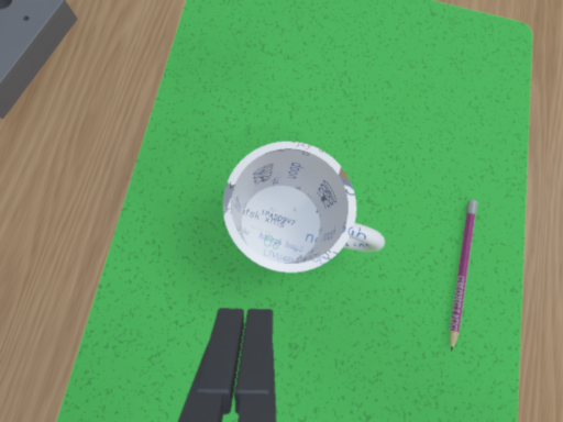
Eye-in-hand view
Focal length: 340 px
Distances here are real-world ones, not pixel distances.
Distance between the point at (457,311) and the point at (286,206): 15.7 cm
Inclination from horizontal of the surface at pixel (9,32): 0°
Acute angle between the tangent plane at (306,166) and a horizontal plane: 87°
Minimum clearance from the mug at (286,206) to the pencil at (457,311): 8.5 cm
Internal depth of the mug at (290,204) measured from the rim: 6.9 cm
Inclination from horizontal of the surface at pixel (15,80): 90°
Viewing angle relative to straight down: 13°
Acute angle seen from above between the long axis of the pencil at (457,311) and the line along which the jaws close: 76°
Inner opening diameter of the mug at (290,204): 7.1 cm
